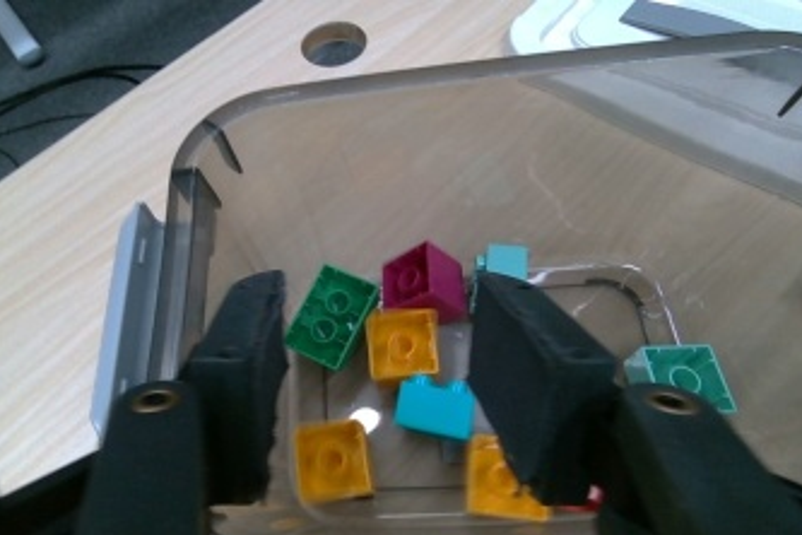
Operator: Is one of the bricks too wide to grasp if the fingers open to 80 mm? (yes/no)
Robot: No.
Operator: In the wrist camera image, does the bin located at 569,155 need to be moved right or left to be at the bricks?
Robot: left
Operator: Considering only the vertical axis of the image, is the bin located at 569,155 down or up from the bricks?
Robot: up
